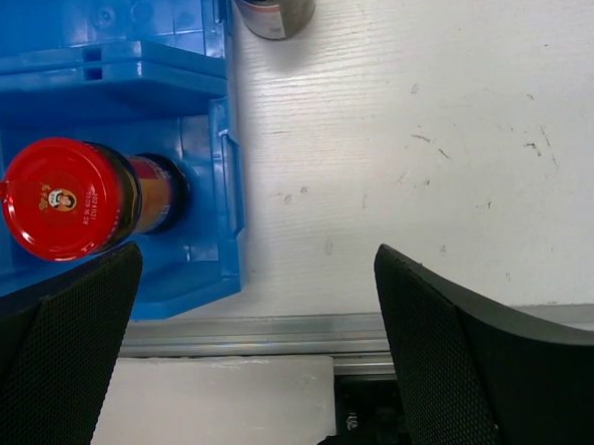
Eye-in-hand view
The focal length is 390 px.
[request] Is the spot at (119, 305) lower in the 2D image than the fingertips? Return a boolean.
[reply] true
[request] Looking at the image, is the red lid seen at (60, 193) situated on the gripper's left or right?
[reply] left
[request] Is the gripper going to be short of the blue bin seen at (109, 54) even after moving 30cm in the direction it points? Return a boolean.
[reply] false
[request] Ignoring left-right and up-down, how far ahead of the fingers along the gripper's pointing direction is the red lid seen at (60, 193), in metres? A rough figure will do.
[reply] around 0.05m
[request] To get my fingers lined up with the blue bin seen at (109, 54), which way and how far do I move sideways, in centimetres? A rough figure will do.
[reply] left 9cm
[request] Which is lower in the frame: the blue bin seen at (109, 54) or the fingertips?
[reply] the fingertips
